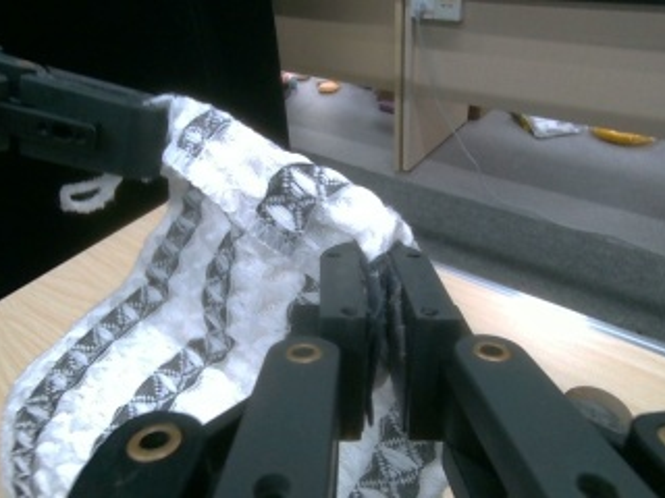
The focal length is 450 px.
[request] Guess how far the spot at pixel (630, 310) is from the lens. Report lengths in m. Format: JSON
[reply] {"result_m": 1.195}
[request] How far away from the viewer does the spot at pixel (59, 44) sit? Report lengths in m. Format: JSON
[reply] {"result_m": 1.078}
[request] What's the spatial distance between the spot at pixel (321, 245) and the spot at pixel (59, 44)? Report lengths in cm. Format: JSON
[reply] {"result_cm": 126.6}
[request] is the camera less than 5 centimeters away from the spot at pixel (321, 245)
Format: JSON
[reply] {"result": false}
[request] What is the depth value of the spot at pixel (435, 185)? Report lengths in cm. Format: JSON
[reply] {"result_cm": 171.5}
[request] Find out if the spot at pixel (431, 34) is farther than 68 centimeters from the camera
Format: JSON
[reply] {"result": true}
